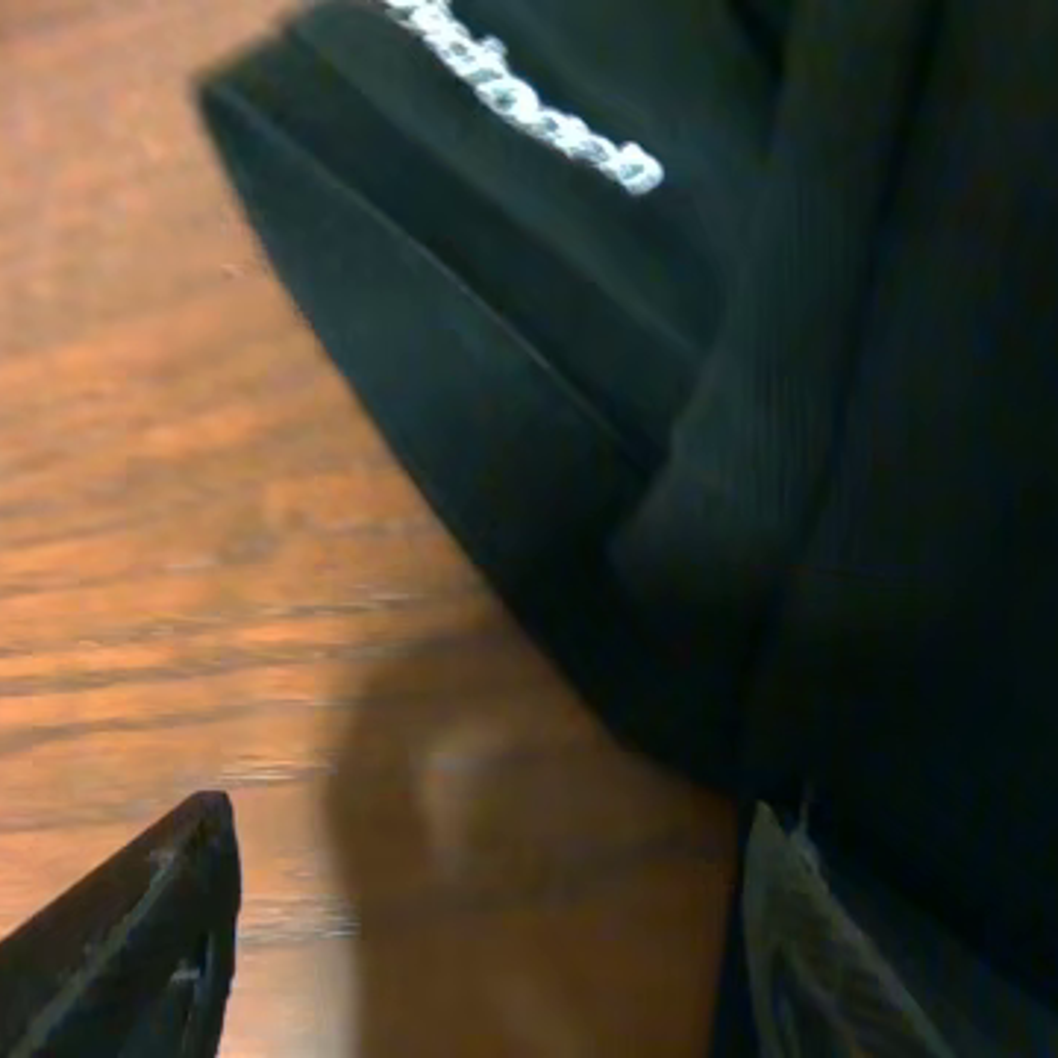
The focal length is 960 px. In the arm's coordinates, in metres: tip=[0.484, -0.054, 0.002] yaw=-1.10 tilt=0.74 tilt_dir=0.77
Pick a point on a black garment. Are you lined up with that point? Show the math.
Black garment: pixel (774, 398)
Going straight down, the gripper lands at: (519, 866)
Error right in the picture: about 0.030 m
Error up in the picture: about 0.051 m
Picture right, in the arm's axes = (cos(yaw), sin(yaw)) = (cos(-1.10), sin(-1.10)) = (0.454, -0.891)
Picture up, in the arm's axes = (-sin(yaw), cos(yaw)) = (0.891, 0.454)
Move = error right * picture right + error up * picture up = 0.030 * (0.454, -0.891) + 0.051 * (0.891, 0.454) = (0.059, -0.004) m
Target = tip + move = (0.484, -0.054) + (0.059, -0.004) = (0.543, -0.058) m
Length of the move = sqrt(0.059^2 + (-0.004)^2) = 0.059 m
Lined up (within 0.02 m)? 0.059 >= 0.02, so no
